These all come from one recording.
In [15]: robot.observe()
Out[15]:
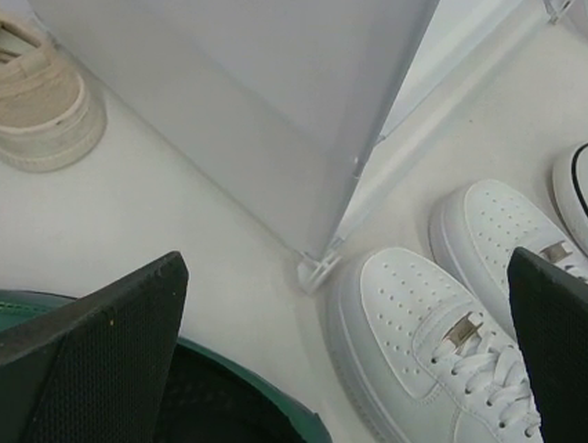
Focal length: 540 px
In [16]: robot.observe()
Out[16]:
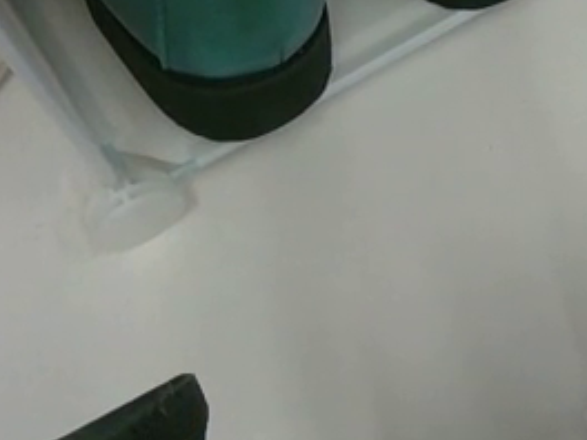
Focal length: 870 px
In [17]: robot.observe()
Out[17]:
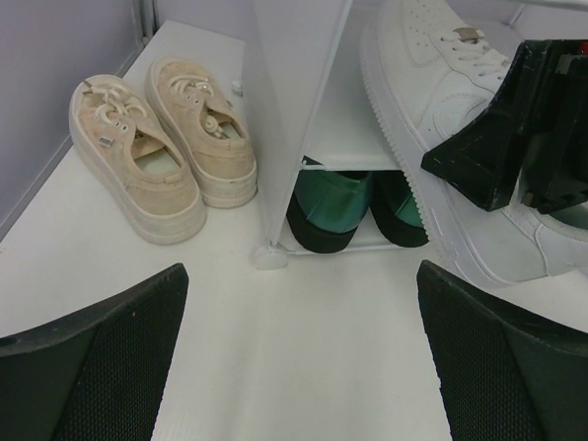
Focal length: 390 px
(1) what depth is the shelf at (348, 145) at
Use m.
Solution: Depth: 0.345 metres.
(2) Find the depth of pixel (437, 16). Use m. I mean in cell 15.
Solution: The depth is 0.312 metres.
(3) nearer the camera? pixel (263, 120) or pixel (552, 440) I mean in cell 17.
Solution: Pixel (552, 440) is closer to the camera.
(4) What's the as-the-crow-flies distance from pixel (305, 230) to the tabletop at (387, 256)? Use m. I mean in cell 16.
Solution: Straight line: 0.034 metres.
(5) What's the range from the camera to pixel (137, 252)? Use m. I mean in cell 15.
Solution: It's 0.397 metres away.
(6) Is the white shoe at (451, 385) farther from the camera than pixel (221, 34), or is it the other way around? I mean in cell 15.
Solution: The white shoe at (451, 385) is the farther one.
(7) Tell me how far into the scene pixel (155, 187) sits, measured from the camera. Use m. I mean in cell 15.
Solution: Maybe 0.418 metres.
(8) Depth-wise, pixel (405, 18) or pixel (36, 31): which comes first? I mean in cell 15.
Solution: Pixel (405, 18) is the nearer one.
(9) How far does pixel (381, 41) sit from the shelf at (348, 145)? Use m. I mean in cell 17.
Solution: The distance is about 0.093 metres.
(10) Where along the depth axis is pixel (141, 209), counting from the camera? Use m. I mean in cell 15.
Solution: It's roughly 0.410 metres from the lens.
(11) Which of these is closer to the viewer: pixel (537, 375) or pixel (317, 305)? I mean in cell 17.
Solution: Pixel (537, 375) is nearer the lens.
